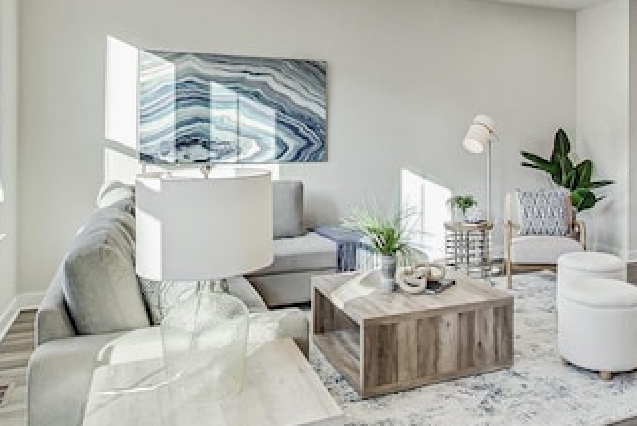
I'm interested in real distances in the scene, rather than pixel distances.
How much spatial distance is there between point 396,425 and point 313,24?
12.5ft

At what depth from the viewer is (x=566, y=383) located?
114 inches

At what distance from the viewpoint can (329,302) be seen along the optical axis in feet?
11.4

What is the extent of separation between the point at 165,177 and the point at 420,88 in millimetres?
4574

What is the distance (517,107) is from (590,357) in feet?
12.3

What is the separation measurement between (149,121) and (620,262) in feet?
12.3

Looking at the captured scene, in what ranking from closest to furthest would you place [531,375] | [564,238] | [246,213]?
1. [246,213]
2. [531,375]
3. [564,238]

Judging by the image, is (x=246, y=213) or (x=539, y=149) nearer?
(x=246, y=213)

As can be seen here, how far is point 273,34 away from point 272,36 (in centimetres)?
3

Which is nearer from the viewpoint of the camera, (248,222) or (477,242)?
(248,222)

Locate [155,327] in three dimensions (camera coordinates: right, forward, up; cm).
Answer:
(-52, 212, -38)

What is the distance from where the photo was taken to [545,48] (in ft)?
20.0

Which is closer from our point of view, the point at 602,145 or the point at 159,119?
the point at 159,119

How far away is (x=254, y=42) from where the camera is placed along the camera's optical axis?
5.17 meters

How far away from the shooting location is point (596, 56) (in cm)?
593

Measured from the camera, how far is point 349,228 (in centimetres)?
499

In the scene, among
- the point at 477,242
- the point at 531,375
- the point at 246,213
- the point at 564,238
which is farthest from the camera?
the point at 477,242

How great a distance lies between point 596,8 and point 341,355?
4963 mm

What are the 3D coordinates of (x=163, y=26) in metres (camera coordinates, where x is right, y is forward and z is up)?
(-1.23, 4.96, 1.55)

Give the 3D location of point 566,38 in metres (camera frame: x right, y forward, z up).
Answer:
(2.87, 6.16, 2.02)

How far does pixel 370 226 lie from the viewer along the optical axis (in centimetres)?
319

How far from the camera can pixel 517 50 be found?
19.7ft

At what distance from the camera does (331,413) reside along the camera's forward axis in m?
1.48
